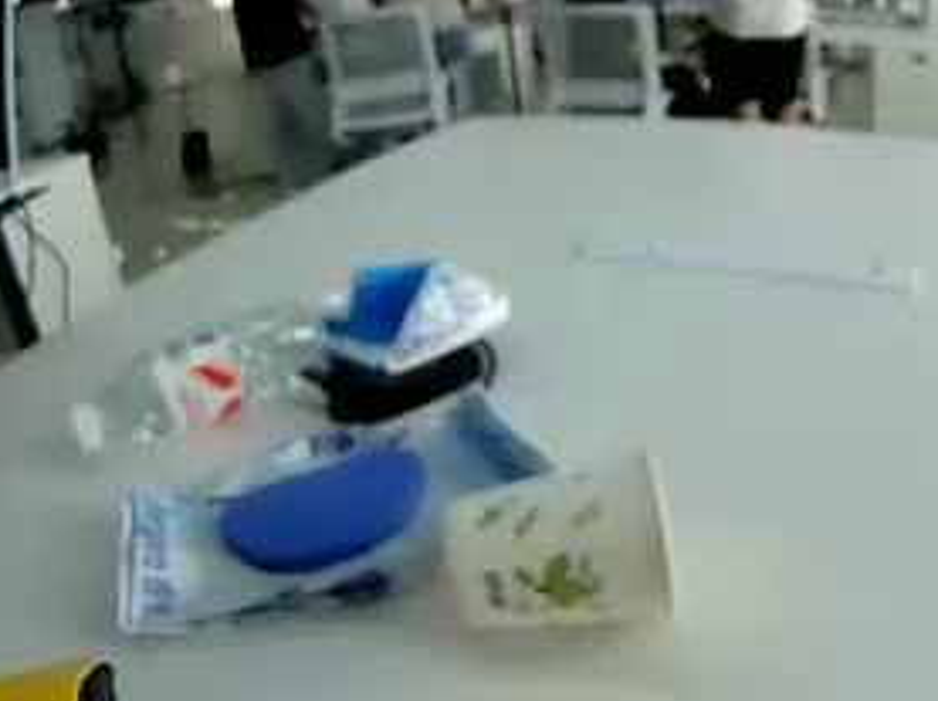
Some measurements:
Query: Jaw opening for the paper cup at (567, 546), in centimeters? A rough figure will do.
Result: Maybe 6 centimeters.
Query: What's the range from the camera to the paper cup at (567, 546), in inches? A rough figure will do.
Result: The depth is 10 inches.
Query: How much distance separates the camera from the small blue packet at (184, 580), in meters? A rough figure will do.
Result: Roughly 0.30 meters.
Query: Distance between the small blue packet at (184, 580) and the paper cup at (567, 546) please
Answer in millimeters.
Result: Estimated: 187 millimeters.
